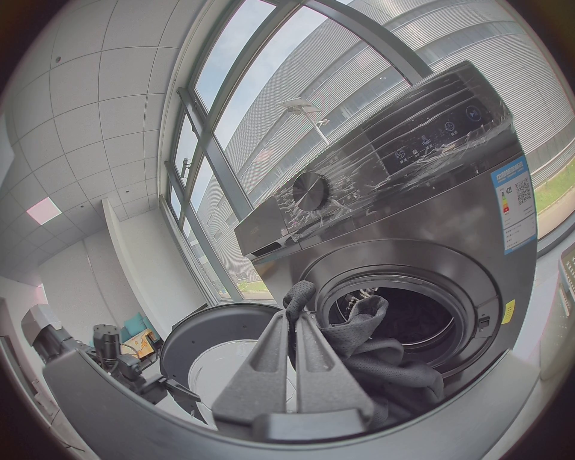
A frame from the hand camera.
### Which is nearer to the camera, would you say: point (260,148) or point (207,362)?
point (207,362)

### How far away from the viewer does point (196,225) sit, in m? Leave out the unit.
2.476

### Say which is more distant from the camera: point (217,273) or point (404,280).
point (217,273)

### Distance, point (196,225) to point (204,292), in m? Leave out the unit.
1.673

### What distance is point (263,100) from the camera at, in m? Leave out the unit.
0.941

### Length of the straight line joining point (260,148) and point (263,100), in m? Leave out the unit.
0.371

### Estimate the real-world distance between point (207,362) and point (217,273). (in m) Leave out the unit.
2.459

